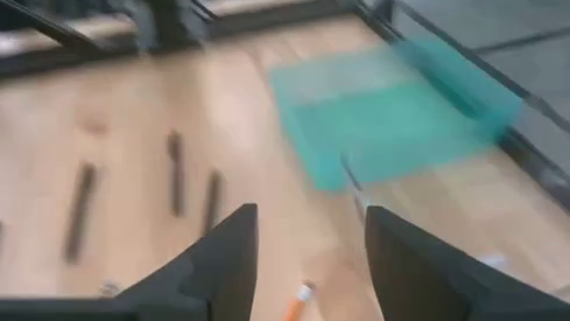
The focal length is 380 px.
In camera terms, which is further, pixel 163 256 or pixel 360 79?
pixel 360 79

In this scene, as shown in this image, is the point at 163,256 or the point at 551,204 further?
the point at 551,204

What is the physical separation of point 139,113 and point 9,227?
8.77 inches

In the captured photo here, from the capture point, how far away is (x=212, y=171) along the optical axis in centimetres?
46.3

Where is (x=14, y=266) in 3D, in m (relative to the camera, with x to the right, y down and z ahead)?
(-0.276, 0.108, 0.374)

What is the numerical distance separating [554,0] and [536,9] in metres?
0.249

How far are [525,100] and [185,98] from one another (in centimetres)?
45.1

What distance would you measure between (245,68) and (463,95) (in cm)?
33.7

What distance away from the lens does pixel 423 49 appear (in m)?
0.558

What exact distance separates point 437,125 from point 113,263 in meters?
0.426

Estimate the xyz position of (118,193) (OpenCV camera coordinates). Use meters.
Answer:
(-0.197, 0.039, 0.441)

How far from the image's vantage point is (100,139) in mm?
513

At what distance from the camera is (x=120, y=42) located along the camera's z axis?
0.673m

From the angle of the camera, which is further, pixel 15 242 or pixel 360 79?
pixel 360 79

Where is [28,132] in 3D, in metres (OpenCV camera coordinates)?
(-0.369, -0.040, 0.533)

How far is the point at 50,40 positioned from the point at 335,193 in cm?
61.8

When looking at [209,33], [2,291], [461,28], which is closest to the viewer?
[2,291]

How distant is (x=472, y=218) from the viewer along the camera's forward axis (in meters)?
0.398

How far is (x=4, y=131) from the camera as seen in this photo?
1.762 ft

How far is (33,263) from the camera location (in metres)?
0.377

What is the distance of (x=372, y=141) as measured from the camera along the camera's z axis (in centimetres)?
48.9

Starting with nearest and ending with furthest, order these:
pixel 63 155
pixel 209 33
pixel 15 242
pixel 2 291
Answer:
pixel 2 291 < pixel 15 242 < pixel 63 155 < pixel 209 33

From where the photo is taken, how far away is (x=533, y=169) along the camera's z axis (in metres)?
0.434
